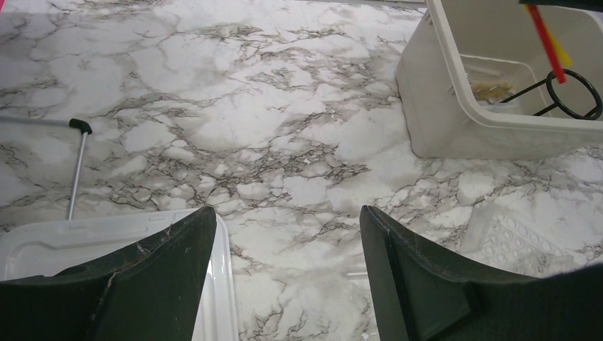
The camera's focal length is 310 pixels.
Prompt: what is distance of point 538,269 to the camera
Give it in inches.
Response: 17.1 inches

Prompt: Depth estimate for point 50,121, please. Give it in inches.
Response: 14.0 inches

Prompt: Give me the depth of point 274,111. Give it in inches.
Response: 17.1 inches

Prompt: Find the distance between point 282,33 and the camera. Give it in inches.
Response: 19.5 inches

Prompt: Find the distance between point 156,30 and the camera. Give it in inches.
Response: 17.4 inches

